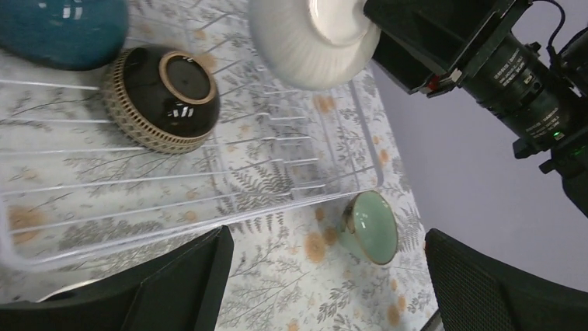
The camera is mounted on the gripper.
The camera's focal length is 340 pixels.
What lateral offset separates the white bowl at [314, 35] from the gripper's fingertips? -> Looks like 0.011 meters to the left.
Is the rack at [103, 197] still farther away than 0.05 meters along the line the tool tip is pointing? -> Yes.
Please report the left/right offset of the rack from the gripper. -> Close to 0.210 meters to the left.
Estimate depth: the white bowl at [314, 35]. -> About 0.248 meters.
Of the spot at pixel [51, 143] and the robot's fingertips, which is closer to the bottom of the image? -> The robot's fingertips are closer to the bottom edge than the spot at pixel [51, 143].
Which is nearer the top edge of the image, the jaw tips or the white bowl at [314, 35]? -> The white bowl at [314, 35] is nearer the top of the image than the jaw tips.
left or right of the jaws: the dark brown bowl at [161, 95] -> Left for the dark brown bowl at [161, 95].
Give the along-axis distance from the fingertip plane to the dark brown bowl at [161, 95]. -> The dark brown bowl at [161, 95]: 0.172 meters.
